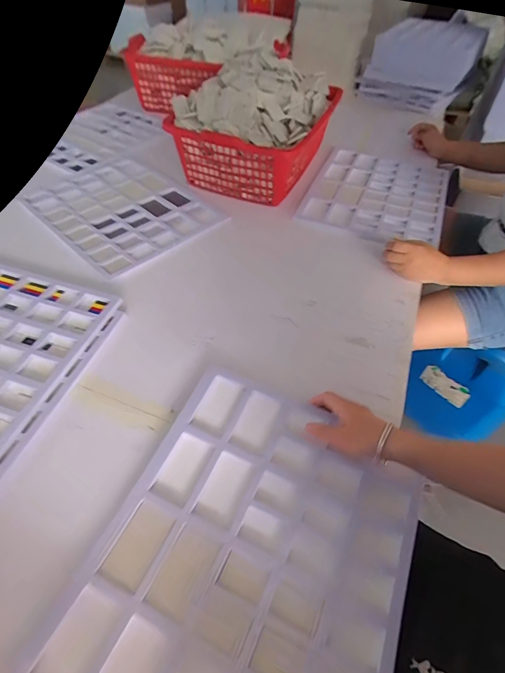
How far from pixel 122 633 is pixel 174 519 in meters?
0.12

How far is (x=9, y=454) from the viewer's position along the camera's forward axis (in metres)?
0.52

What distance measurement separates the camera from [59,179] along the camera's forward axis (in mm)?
966

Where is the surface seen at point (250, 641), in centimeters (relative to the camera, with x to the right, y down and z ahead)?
(-0.2, 32.1, 38.6)

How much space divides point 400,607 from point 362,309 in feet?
1.60

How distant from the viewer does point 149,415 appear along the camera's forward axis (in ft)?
1.87

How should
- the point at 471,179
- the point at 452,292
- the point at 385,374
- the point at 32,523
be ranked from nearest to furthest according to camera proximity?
the point at 32,523 < the point at 385,374 < the point at 452,292 < the point at 471,179

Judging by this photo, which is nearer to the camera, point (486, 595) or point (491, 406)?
point (486, 595)

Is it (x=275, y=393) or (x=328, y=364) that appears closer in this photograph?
(x=275, y=393)

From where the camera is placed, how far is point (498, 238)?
0.83 metres

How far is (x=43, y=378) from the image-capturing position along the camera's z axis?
1.914ft

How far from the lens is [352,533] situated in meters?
0.46

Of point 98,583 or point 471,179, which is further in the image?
point 471,179

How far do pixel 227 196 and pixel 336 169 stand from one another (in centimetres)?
33.3

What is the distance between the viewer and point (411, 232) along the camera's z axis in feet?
2.86

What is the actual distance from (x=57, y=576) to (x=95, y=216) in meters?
0.73

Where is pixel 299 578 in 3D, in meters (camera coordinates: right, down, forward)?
(0.054, 0.281, 0.426)

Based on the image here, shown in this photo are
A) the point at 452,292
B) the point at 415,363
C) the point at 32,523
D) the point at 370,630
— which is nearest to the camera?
the point at 370,630

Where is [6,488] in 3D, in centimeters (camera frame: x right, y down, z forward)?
(-32.7, 20.1, 48.7)

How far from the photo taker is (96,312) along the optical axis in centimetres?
68.4

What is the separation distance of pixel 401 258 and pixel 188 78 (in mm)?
912

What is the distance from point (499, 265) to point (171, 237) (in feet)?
2.22

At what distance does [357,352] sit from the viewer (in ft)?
2.16
